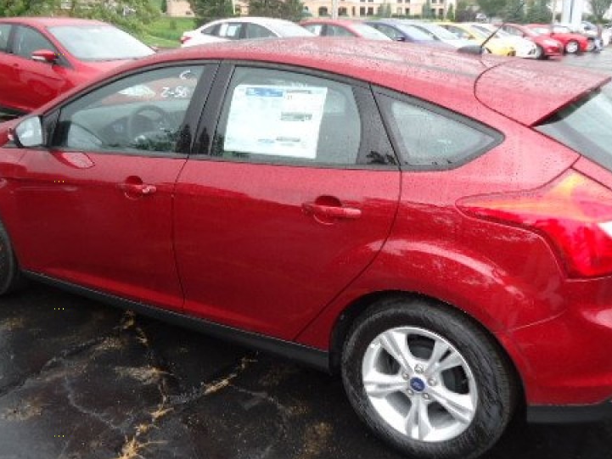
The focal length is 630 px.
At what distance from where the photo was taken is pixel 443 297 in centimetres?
224

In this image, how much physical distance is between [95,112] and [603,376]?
2.66m

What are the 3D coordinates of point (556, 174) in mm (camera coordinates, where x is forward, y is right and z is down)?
(2132, 852, -188)

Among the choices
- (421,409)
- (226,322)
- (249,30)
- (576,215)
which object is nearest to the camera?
(576,215)

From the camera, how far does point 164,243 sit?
2969 mm

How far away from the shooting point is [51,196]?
3.36 metres

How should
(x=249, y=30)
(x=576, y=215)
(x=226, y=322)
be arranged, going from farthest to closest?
(x=249, y=30) → (x=226, y=322) → (x=576, y=215)

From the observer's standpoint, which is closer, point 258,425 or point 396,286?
point 396,286

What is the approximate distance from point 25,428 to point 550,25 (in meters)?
36.9

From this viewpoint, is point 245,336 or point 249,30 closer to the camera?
point 245,336

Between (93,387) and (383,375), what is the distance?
4.64 ft

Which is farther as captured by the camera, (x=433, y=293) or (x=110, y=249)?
(x=110, y=249)

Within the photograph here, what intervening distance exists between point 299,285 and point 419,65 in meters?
1.06

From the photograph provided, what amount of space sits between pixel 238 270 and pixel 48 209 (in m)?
1.27

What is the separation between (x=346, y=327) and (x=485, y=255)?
720 mm

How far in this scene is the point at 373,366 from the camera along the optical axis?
254cm

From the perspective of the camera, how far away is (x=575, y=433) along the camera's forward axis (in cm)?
271

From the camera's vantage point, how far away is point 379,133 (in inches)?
95.0

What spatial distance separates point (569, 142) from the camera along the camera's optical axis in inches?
87.3

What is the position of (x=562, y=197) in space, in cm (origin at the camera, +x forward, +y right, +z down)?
(208, 85, -11)

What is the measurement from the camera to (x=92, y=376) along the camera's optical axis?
313 cm

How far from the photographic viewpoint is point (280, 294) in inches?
106

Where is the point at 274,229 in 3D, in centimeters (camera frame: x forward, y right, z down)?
(259, -13, 0)
